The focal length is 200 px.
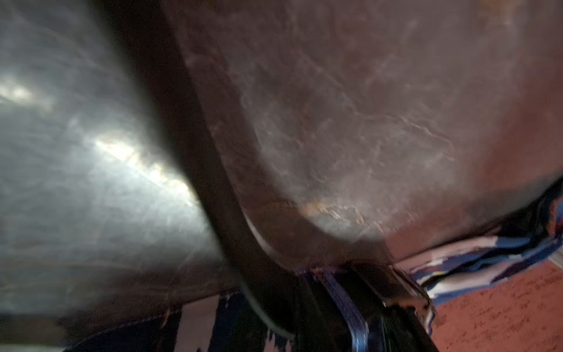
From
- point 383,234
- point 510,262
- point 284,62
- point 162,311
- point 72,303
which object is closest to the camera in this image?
point 284,62

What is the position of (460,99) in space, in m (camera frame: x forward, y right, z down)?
(0.093, 0.085, -0.033)

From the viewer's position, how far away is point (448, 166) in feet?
0.417

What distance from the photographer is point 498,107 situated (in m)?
0.106

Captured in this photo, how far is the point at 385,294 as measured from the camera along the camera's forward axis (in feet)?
0.483

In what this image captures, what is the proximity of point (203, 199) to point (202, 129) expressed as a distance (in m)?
0.029

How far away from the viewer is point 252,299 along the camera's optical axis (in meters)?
0.077

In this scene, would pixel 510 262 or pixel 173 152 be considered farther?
pixel 510 262

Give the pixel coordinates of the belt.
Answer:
[195, 170]

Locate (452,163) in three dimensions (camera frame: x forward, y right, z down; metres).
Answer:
(0.125, 0.110, -0.007)

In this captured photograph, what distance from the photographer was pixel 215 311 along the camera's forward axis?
0.124 meters

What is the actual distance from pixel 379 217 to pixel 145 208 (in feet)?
0.451

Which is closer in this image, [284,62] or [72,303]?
[284,62]

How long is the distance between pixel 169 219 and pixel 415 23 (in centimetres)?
11.0

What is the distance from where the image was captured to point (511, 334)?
50.6 cm

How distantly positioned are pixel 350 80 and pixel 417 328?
0.522 feet

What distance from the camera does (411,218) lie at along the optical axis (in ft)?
0.520

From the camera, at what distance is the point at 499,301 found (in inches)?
21.33
